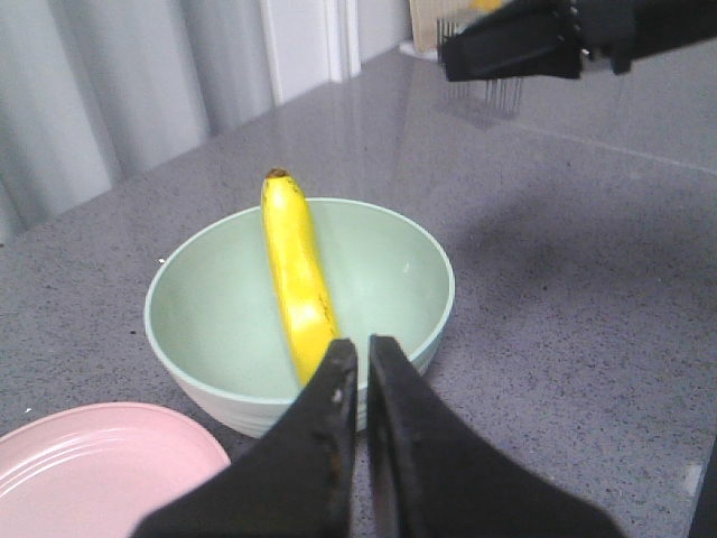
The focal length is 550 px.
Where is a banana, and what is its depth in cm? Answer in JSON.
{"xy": [297, 281], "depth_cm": 39.0}
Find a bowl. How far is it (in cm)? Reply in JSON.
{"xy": [201, 325], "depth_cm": 38.9}
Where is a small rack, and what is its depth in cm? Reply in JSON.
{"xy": [481, 100], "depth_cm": 82.5}
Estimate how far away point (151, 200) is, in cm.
61.8
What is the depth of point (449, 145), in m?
0.72
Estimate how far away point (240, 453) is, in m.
0.36
